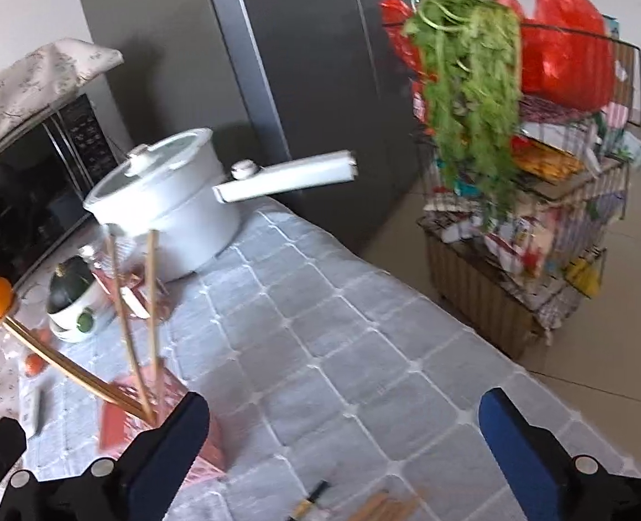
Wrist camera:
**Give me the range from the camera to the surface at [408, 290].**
37.9 centimeters, roughly.

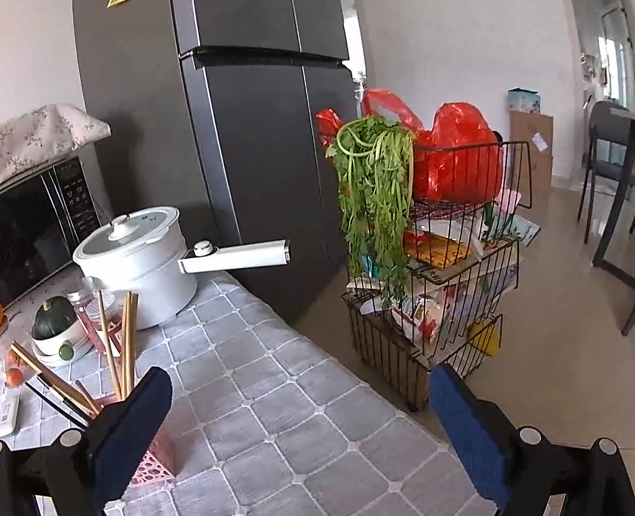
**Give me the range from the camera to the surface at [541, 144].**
184.4 centimeters, roughly.

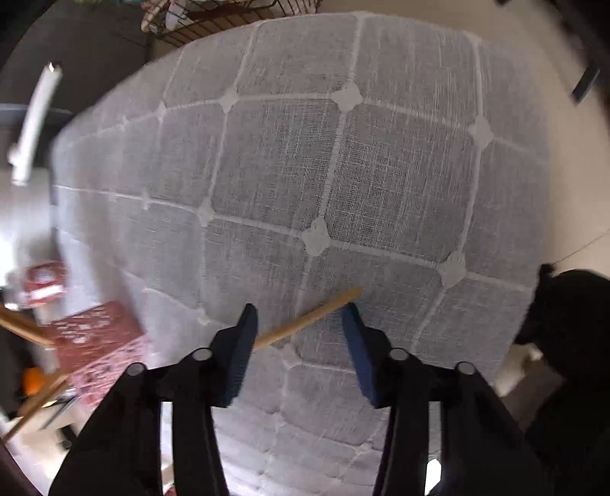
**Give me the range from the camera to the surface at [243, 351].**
9.1 centimeters, roughly.

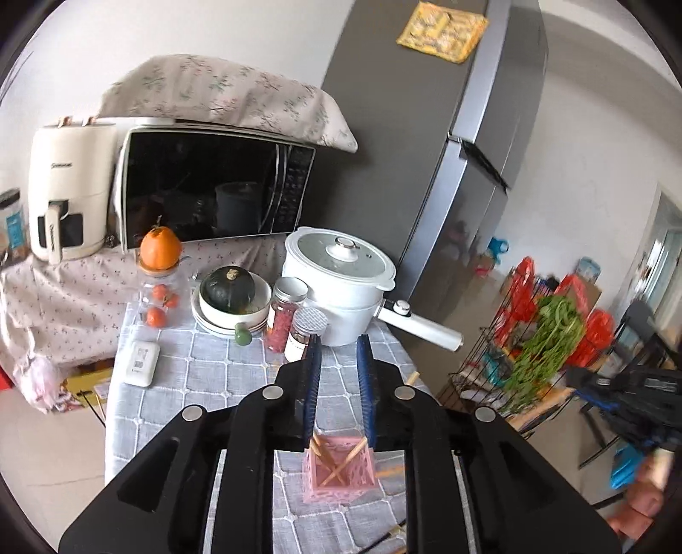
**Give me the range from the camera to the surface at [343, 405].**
43.4 centimeters, roughly.

